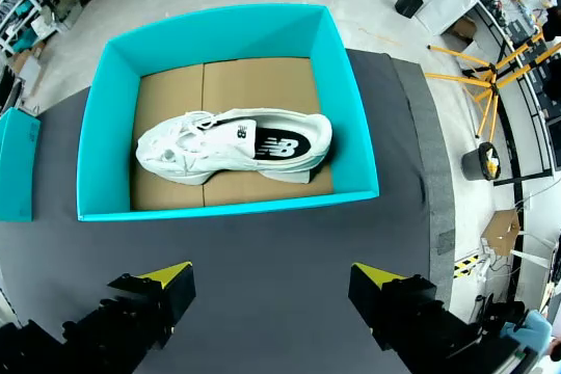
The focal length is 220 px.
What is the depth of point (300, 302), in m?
0.333
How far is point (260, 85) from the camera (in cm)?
36.6
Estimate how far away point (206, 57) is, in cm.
34.8
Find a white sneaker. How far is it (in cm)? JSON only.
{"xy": [281, 143], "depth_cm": 30.3}
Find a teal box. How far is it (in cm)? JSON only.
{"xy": [255, 30], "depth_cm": 29.5}
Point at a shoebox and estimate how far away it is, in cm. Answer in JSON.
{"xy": [260, 55], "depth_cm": 36.6}
